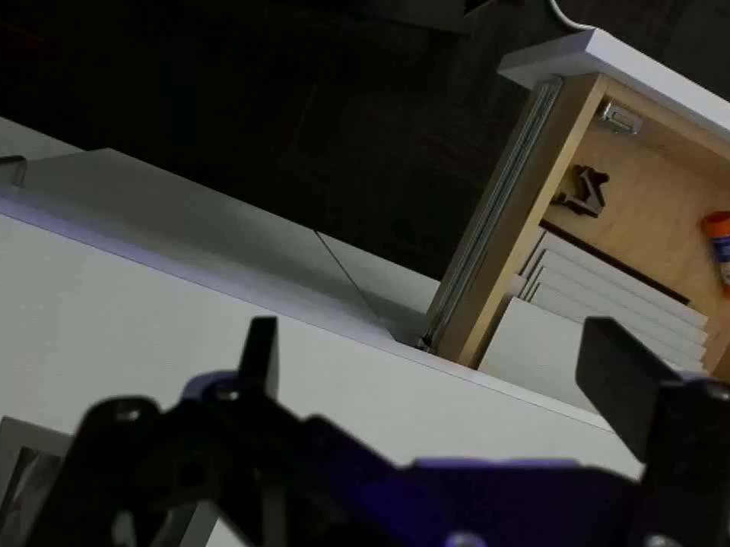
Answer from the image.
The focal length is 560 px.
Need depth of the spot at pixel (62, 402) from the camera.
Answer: About 36.2 centimeters from the camera.
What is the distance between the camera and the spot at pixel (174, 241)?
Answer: Depth: 52.0 centimeters.
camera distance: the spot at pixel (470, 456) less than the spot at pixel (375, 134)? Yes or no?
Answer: Yes
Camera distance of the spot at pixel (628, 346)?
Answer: Approximately 14.3 centimeters.
